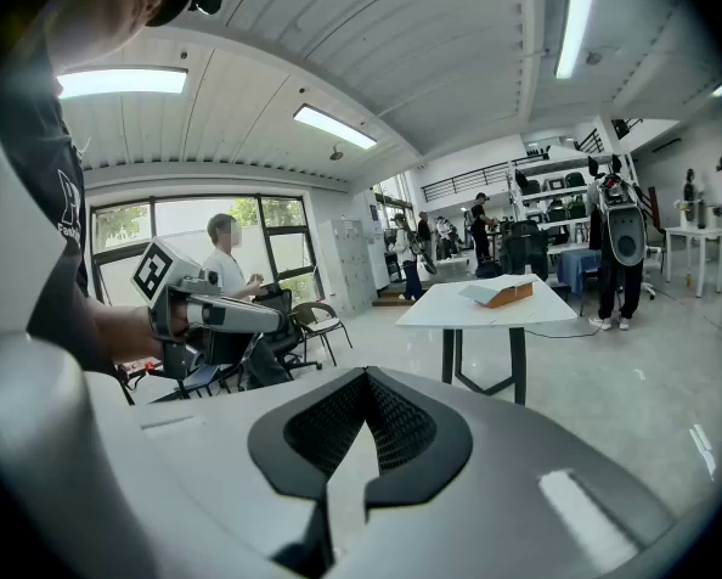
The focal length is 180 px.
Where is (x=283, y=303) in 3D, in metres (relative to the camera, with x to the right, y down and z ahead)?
(-0.929, 0.173, 2.127)

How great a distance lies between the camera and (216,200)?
7.588ft

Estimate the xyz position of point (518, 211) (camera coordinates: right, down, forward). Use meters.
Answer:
(2.502, -1.225, 2.205)

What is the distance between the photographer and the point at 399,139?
88.48 inches

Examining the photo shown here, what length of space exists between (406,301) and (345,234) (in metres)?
1.723

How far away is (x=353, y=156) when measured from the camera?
9.408 ft

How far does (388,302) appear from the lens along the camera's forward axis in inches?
144.31

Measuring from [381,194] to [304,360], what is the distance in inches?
202.19

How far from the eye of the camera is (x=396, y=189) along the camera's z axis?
5.706m

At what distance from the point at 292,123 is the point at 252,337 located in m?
2.654

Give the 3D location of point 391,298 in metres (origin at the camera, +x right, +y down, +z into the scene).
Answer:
(0.641, 0.191, 3.762)

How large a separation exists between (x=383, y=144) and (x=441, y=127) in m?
1.027

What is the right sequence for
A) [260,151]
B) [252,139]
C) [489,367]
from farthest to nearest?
[260,151]
[252,139]
[489,367]

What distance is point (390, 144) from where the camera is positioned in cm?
263.1

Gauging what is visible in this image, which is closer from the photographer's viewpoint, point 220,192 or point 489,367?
point 489,367

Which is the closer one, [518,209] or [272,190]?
[518,209]

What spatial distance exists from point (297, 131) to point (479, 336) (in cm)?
333.8

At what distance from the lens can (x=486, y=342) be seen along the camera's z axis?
1.580m

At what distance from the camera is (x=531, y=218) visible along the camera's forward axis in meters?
1.958

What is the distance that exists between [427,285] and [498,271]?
1.475 meters

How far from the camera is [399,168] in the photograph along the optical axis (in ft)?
10.537

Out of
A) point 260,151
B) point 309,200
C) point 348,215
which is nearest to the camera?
point 260,151

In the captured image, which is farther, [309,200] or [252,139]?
[309,200]
